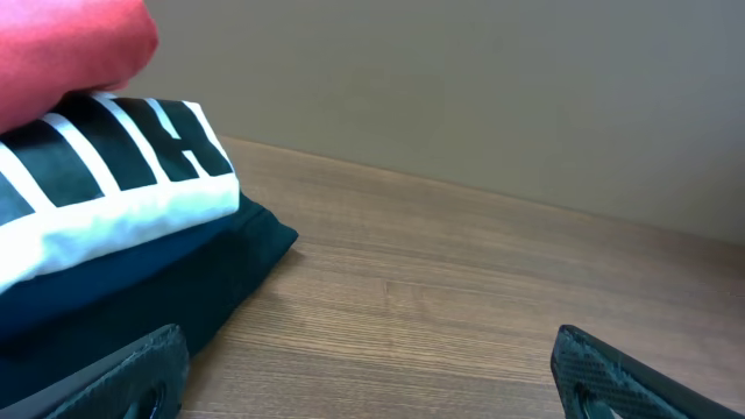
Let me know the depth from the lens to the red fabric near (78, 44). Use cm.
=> about 18.2 cm
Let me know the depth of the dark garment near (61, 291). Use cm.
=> about 18.4 cm
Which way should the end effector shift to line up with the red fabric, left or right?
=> left
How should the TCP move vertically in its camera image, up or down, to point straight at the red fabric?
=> up
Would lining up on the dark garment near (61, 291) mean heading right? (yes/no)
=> no
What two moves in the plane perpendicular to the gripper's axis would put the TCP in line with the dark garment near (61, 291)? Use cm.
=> left: 15.3 cm, down: 4.4 cm
